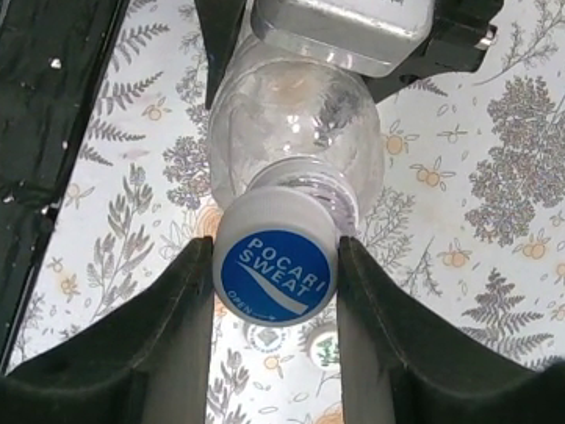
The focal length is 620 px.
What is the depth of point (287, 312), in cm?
13.5
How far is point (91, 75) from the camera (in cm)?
39.9
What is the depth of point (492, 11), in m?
0.153
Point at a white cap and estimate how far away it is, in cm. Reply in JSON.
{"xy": [277, 235], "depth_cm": 13.1}
